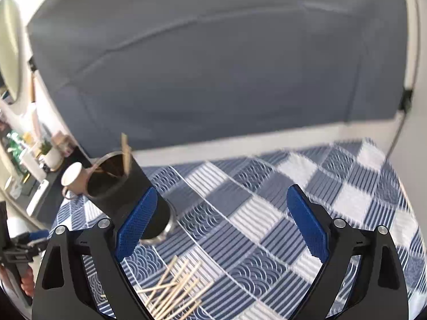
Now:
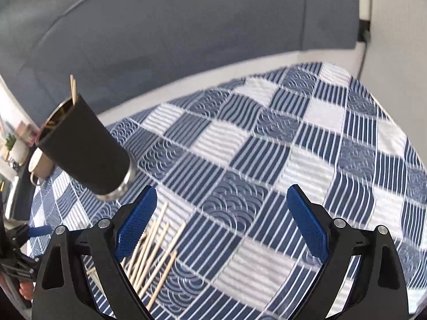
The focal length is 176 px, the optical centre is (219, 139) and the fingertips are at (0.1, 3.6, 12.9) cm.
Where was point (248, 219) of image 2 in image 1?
[264, 287]
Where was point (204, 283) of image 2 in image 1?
out of view
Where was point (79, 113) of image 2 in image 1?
[131, 181]
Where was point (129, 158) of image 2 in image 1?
[170, 211]
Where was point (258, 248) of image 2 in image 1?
[266, 309]
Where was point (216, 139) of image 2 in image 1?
[253, 215]
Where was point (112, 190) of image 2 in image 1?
[150, 237]
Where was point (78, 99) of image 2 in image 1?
[130, 166]
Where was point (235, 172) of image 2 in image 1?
[263, 250]
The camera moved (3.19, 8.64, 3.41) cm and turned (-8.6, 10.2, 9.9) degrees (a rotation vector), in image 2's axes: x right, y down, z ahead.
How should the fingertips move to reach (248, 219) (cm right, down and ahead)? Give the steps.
Same point in image 1: (264, 287)
Lens distortion: too large to triangulate
Estimated depth ≈ 20.3 cm
Right of the camera ≈ 3.7 cm
Down from the camera ≈ 10.0 cm
Offset = (right, down, depth) − fingertips = (3.7, 10.0, 20.3) − (0.1, 3.6, 12.9) = (3.6, 6.4, 7.4) cm
Would the fingertips close on that exact spot? no
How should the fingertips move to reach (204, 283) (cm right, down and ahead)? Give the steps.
Same point in image 1: out of view, so can't triangulate
Estimated depth ≈ 15.9 cm
Right of the camera ≈ -1.8 cm
Down from the camera ≈ 17.5 cm
Offset = (right, down, depth) − fingertips = (-1.8, 17.5, 15.9) − (0.1, 3.6, 12.9) = (-1.9, 13.9, 3.0) cm
Would the fingertips close on that exact spot? no
